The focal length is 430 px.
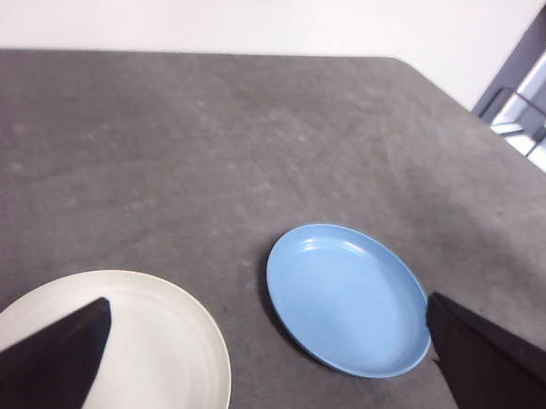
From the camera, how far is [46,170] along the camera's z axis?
1.657 ft

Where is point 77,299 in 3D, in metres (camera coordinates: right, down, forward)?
(-0.180, 0.088, 0.395)

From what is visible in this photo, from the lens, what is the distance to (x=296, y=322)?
45.9 cm

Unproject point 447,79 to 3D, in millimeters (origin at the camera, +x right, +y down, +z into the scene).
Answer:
(576, -414, 1421)

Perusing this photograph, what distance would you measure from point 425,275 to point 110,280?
0.41 metres

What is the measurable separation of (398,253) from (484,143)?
0.52 meters

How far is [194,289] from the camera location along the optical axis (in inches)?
17.97

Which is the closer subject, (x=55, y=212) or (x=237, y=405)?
(x=237, y=405)

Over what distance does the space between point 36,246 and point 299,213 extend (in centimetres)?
32.5

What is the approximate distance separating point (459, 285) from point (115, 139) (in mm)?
518

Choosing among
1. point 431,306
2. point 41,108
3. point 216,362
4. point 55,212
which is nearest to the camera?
point 431,306

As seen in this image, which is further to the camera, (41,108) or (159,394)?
(41,108)

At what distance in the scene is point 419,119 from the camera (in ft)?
3.15

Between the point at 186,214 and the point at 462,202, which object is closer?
the point at 186,214

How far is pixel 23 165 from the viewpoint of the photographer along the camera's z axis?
0.50m

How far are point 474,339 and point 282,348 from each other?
14.32 inches

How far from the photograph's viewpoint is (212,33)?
81.4 centimetres

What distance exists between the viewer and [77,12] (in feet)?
2.15

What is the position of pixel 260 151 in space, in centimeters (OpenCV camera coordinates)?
(-2.0, -8.4, 67.7)

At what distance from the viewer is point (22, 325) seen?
36.0 centimetres

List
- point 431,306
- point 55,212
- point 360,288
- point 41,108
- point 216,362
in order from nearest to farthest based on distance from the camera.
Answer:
point 431,306, point 216,362, point 55,212, point 360,288, point 41,108

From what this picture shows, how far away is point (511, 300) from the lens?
613 millimetres

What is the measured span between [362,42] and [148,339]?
0.93 meters
